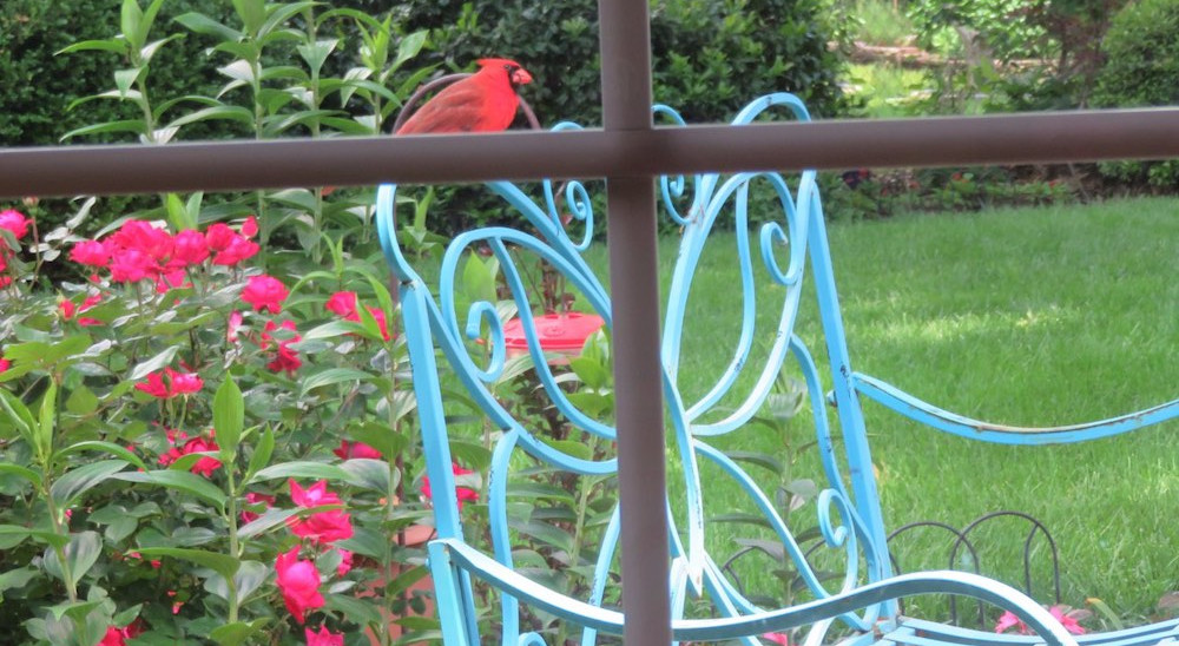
what is distance between point column 739, row 156 and the green leaf seen at column 179, row 483
[feet] Reply in plain English.
Answer: I'd say 3.7 feet.
What's the straight distance from point column 106, row 180 over to point column 205, row 175, in feet? Reply in plain English.
Answer: ~0.2 feet
From where this photo was taken, how far away is the green leaf seen at column 179, row 483, in feet? Reply in plain English.
Answer: It's about 7.7 feet away.
Is the separation between point column 739, row 156 and the camera under 9 feet?
Answer: yes
Estimate how far from the lens point column 205, row 175 is. [feet] Reply in plain English.
Answer: Approximately 4.6 feet.
From the camera, how far is point column 106, row 180, in feet? Reply in plain English.
Answer: 4.6 feet from the camera.
quick q: point column 669, row 149 under 10 feet from the cam?
Answer: yes
